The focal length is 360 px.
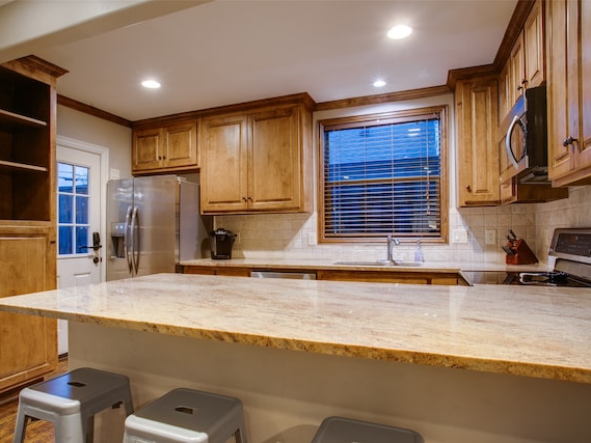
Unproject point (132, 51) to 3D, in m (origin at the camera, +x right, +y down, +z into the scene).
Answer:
(-1.10, -1.15, 2.42)

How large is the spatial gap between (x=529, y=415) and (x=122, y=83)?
327cm

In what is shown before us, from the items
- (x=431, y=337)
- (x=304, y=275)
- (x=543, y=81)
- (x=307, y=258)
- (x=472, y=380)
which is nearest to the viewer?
(x=431, y=337)

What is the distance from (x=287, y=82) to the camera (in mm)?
3024

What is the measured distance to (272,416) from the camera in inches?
46.1

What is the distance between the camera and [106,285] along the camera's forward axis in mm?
1521

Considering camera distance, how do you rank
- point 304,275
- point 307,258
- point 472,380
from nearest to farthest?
point 472,380 < point 304,275 < point 307,258

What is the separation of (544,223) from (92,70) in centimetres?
357

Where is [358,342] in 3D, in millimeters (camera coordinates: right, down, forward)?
(131, 252, 757)

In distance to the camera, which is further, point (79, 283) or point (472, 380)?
point (79, 283)

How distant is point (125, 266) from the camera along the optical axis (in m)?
3.44

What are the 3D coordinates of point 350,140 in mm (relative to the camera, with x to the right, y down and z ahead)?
(532, -789, 3551)

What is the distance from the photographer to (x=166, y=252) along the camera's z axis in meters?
3.30

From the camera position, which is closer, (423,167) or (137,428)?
(137,428)

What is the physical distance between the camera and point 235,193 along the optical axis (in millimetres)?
3506

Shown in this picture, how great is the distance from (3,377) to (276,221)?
244cm

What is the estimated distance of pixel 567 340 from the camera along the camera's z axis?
76 cm

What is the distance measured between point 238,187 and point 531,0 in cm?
251

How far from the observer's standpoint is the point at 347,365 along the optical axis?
3.52 ft

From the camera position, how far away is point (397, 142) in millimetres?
3399

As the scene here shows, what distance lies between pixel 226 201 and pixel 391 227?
5.19 ft

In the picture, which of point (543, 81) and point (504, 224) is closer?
point (543, 81)

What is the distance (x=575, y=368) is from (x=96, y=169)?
3.91m
